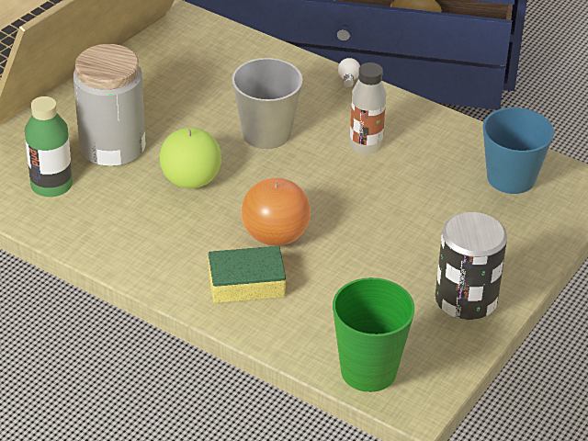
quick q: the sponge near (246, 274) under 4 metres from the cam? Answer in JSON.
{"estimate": true}
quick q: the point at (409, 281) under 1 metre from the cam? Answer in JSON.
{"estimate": false}
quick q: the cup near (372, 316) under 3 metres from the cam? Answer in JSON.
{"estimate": true}
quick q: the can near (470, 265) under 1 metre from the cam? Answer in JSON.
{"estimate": false}
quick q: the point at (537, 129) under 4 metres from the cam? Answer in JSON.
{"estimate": true}
